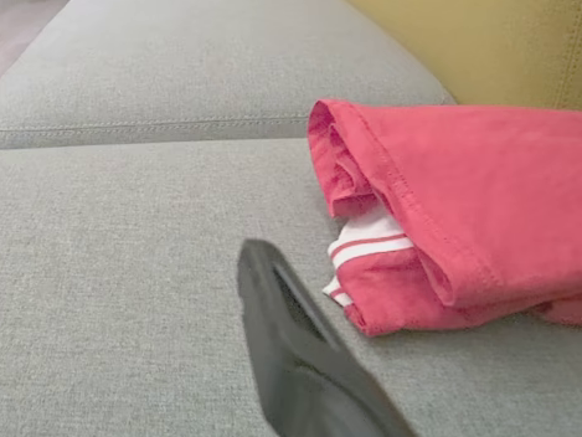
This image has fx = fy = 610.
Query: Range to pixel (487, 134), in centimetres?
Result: 34.4 cm
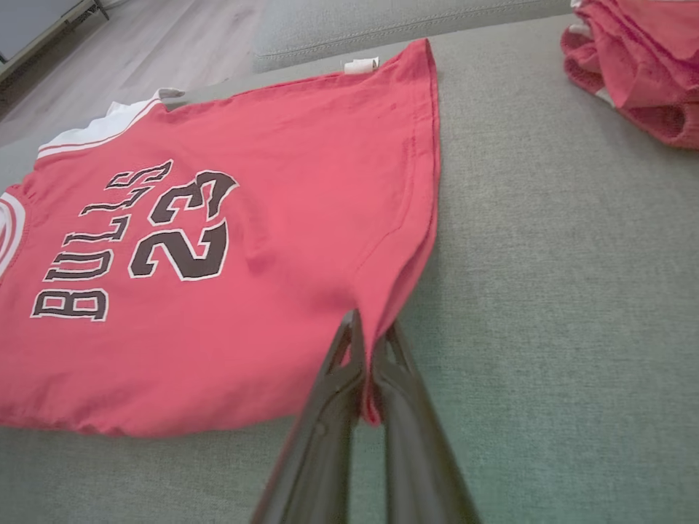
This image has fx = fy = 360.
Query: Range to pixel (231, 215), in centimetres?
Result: 25.0 cm
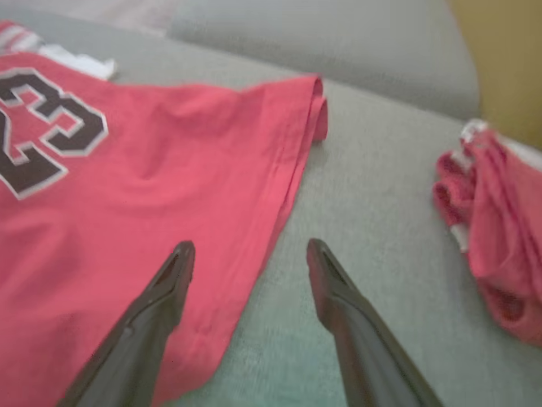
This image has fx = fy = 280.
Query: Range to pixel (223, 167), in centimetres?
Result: 19.9 cm
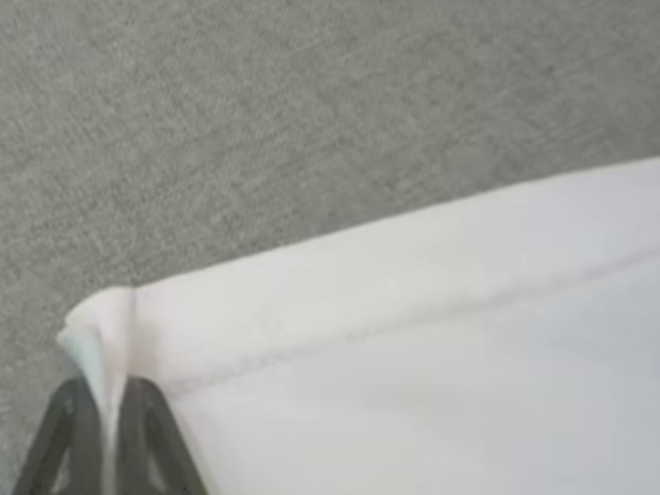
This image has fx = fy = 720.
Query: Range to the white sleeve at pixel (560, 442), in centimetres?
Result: 12.0 cm
